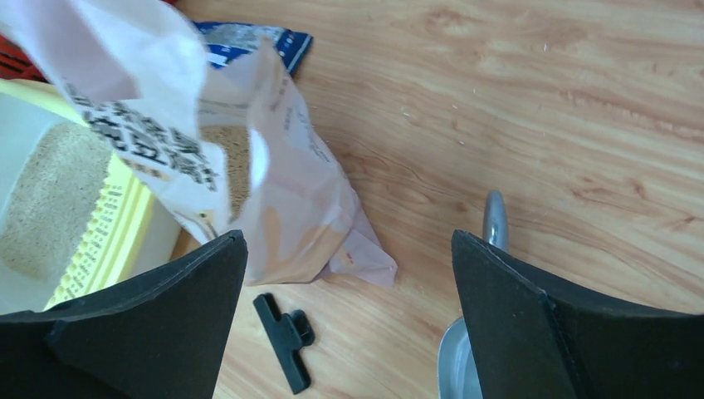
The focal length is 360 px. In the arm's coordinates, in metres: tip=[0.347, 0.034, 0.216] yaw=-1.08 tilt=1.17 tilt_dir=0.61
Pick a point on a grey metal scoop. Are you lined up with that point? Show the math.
Grey metal scoop: at (458, 378)
Going straight down, the gripper lands at: (403, 273)
Error right in the picture ≈ 0.043 m
Error up in the picture ≈ -0.084 m
Picture right, in the arm's axes = (cos(yaw), sin(yaw)) = (cos(-1.08), sin(-1.08)) = (0.471, -0.882)
Picture up, in the arm's axes = (-sin(yaw), cos(yaw)) = (0.882, 0.471)
Move = error right × picture right + error up × picture up = 0.043 × (0.471, -0.882) + (-0.084) × (0.882, 0.471) = (-0.054, -0.077) m
Goal = tip + move = (0.347, 0.034) + (-0.054, -0.077) = (0.293, -0.043) m
Length of the move = √((-0.054)² + (-0.077)²) = 0.094 m
Lined up (within 0.02 m)? 0.094 ≥ 0.02, so no
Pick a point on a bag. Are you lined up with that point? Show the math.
Bag: at (118, 50)
Going straight down, the gripper lands at: (403, 273)
Error right in the picture ≈ -0.087 m
Error up in the picture ≈ 0.082 m
Picture right, in the arm's axes = (cos(yaw), sin(yaw)) = (cos(-1.08), sin(-1.08)) = (0.471, -0.882)
Picture up, in the arm's axes = (-sin(yaw), cos(yaw)) = (0.882, 0.471)
Move = error right × picture right + error up × picture up = -0.087 × (0.471, -0.882) + 0.082 × (0.882, 0.471) = (0.031, 0.115) m
Goal = tip + move = (0.347, 0.034) + (0.031, 0.115) = (0.378, 0.149) m
Length of the move = √(0.031² + 0.115²) = 0.119 m
Lined up (within 0.02 m)? 0.119 ≥ 0.02, so no
